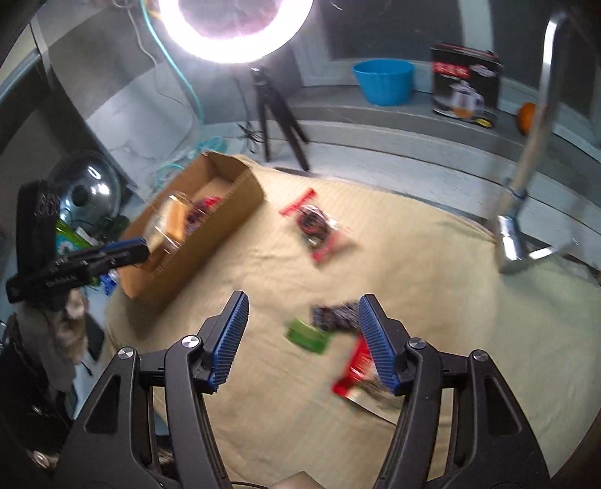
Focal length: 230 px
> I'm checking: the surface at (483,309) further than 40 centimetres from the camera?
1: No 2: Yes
1
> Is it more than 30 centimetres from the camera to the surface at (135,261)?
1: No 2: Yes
1
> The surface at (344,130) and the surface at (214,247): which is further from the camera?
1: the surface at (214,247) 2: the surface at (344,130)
2
